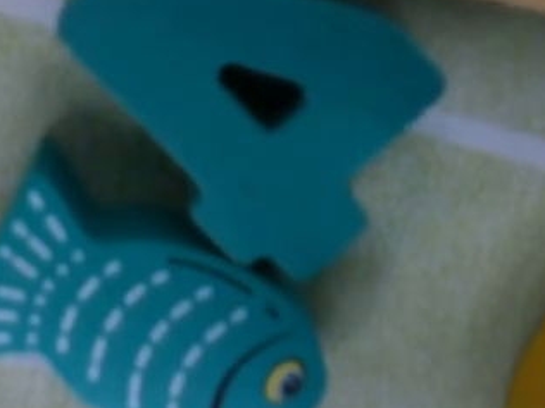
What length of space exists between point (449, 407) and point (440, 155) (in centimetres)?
4.0

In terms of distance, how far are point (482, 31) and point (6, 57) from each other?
0.06 m

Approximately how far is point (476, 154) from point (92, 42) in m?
0.06

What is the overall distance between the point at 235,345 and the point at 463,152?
4.2 centimetres

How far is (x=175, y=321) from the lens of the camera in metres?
0.13

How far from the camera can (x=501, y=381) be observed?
0.16 metres

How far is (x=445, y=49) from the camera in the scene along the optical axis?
0.463 ft

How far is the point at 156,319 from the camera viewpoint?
0.13 metres

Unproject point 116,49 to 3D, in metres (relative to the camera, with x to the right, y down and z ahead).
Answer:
(-0.019, -0.019, 0.123)

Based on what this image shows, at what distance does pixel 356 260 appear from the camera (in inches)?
5.89

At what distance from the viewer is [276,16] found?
0.12m

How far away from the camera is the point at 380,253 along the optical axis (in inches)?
5.92

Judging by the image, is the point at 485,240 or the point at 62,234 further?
the point at 485,240

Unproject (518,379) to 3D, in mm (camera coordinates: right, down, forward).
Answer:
(36, 26, 156)

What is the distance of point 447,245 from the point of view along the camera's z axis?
15.1 centimetres

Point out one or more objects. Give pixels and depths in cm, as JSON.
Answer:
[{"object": "teal fish", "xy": [144, 327], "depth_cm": 13.2}]

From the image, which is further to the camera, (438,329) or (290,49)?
(438,329)
